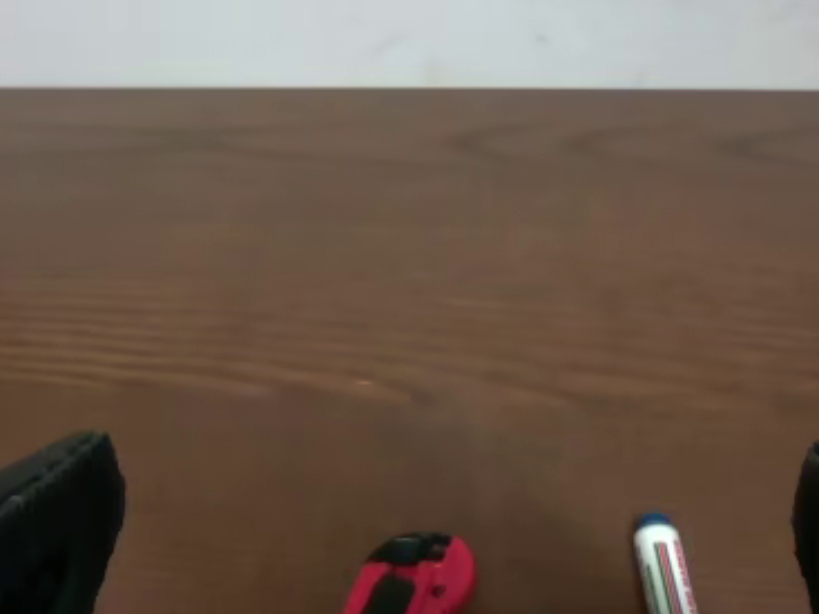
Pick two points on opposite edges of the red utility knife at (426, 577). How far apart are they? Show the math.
Real size: about 3.9 cm
Endpoints: (358, 577), (474, 577)
Apparent size = 474 - 358 = 116 px
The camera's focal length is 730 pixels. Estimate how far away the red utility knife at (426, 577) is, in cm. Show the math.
Depth = focal length * real size / apparent size = 730 * 3.9 / 116 = 24.5 cm
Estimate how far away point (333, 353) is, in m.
0.350
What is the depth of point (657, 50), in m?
0.567
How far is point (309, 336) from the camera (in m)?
0.361
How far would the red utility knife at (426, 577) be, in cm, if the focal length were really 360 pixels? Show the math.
Depth = focal length * real size / apparent size = 360 * 3.9 / 116 = 12.1 cm
